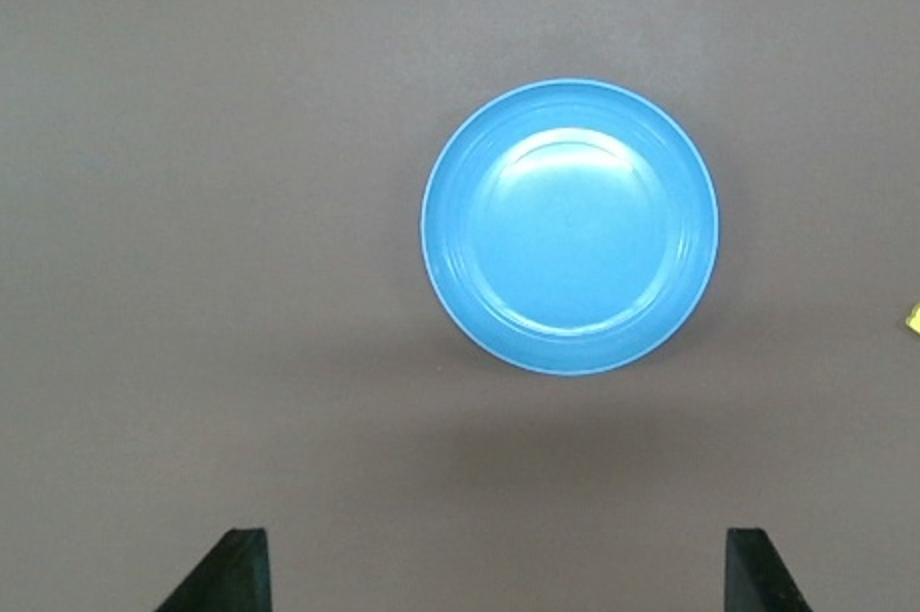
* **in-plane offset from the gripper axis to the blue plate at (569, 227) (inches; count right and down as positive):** 0.9, -1.9
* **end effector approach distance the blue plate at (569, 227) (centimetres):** 37.6
